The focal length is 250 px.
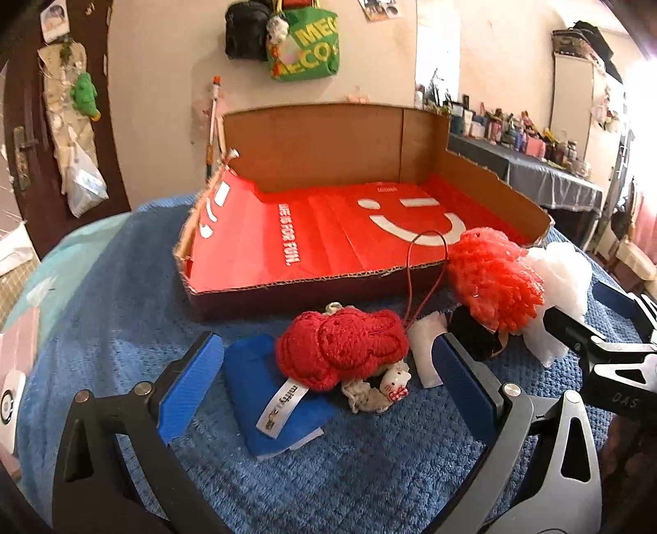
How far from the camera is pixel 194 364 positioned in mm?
79

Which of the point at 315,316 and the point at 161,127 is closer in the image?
the point at 315,316

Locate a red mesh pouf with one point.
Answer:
(493, 279)

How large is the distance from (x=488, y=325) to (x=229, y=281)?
0.189m

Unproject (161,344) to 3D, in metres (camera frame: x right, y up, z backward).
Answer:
(-0.126, -0.062, -0.157)

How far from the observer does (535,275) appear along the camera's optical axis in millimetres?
126

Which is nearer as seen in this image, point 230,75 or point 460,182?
point 460,182

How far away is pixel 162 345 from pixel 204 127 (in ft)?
4.060

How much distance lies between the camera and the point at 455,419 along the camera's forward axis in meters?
0.119

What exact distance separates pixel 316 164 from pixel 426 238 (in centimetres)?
20.6

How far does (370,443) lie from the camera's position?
0.113m

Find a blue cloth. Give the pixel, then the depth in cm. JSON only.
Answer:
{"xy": [263, 394], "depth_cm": 12.5}

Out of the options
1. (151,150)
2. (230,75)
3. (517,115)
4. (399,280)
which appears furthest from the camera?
(517,115)

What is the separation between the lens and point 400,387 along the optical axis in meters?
0.129

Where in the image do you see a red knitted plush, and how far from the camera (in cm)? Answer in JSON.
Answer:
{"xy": [341, 349], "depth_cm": 12.2}

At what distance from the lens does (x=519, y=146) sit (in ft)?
3.493

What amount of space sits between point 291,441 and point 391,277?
0.407 ft

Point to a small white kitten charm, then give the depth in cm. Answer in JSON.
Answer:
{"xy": [394, 384], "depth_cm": 13.0}

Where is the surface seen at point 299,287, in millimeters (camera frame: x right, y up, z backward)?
(-17, -16, -164)

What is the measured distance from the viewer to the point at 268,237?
27.4 cm

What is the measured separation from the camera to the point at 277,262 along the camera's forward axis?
239 millimetres

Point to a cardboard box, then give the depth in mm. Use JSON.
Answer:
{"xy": [304, 284], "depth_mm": 163}
